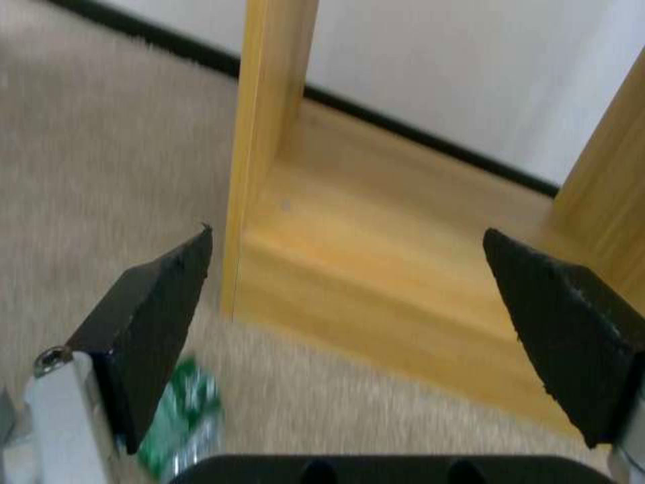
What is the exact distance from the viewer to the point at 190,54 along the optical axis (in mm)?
833

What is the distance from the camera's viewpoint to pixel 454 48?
0.754m

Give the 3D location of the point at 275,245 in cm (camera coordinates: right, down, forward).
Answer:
(-4.7, 0.3, 33.5)

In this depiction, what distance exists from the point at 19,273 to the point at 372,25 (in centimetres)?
72.7

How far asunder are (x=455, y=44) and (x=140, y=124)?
68.2 centimetres

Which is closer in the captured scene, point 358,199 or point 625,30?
point 358,199

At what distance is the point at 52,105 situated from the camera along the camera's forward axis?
1.790 feet

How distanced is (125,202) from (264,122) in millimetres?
255

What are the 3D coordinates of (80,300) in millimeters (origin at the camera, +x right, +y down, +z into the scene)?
(-253, 47, 341)

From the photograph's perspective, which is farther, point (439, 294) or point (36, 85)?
point (36, 85)

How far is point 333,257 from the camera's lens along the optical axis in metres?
0.347

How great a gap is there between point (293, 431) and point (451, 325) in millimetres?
182

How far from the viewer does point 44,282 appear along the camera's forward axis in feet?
1.121

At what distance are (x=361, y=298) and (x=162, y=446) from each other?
0.665ft

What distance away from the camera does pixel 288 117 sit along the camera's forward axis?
481 millimetres

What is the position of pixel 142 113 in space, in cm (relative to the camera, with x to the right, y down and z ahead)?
(-33.8, -18.0, 61.1)

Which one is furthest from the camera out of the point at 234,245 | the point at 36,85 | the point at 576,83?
the point at 576,83

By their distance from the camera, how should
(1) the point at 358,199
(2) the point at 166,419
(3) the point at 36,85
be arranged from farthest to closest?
(3) the point at 36,85 → (1) the point at 358,199 → (2) the point at 166,419

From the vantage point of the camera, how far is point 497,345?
34.9 cm

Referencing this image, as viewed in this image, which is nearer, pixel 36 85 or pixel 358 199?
pixel 358 199

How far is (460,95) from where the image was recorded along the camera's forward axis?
0.794 m

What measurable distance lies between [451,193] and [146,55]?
735 millimetres

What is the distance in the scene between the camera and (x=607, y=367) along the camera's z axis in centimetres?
7.2
